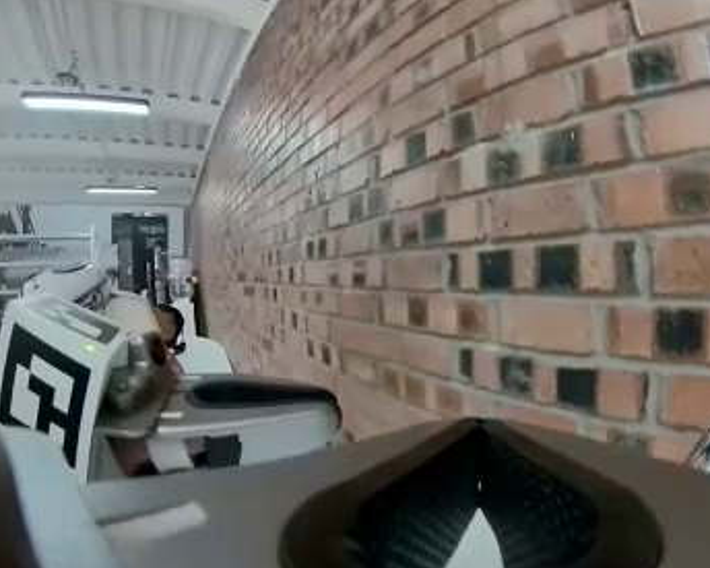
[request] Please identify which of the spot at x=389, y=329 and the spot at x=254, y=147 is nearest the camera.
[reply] spot at x=389, y=329
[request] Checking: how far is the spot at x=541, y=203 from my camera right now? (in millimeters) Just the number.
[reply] 267
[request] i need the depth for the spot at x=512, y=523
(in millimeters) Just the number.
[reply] 72
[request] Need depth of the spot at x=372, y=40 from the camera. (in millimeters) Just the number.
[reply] 540
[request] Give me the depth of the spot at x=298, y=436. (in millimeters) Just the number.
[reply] 177
